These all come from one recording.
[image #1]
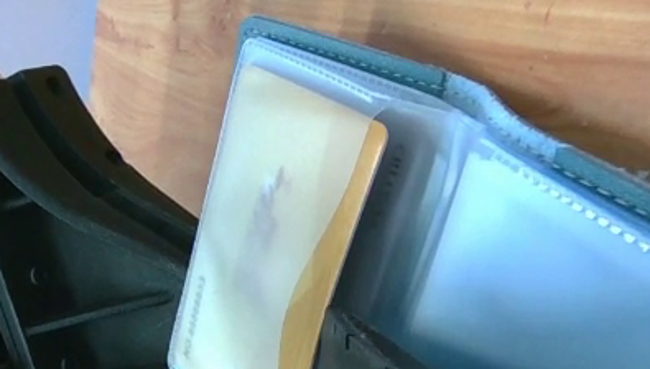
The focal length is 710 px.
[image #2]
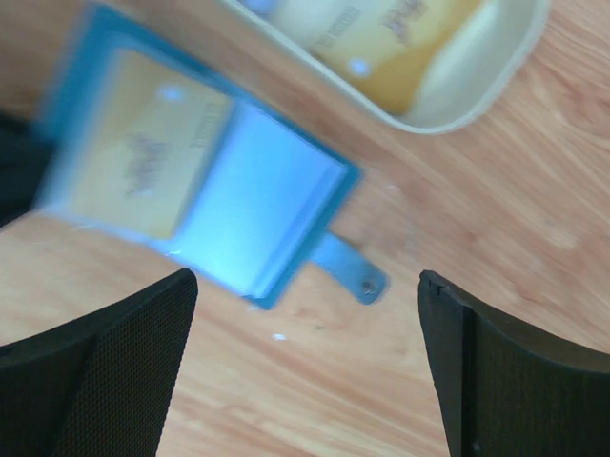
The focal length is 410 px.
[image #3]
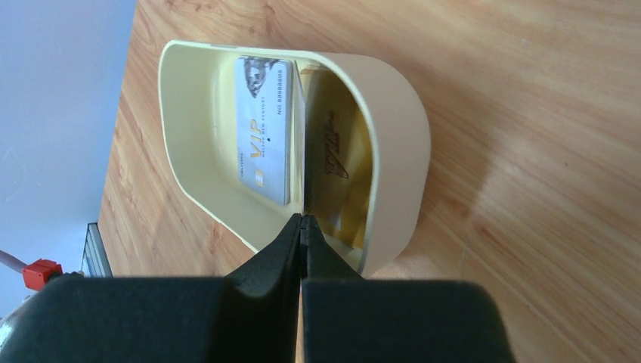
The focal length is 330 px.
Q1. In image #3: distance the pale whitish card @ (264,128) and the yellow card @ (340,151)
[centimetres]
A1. approx. 5.5 cm

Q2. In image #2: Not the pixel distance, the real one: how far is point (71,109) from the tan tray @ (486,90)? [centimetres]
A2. approx. 19.6 cm

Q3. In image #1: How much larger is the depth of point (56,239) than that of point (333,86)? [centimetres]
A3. approx. 5.0 cm

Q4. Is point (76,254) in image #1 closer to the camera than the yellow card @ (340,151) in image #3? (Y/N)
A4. N

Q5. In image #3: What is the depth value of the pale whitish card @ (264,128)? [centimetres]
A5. approx. 18.7 cm

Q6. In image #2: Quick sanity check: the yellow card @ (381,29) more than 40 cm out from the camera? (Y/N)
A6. N

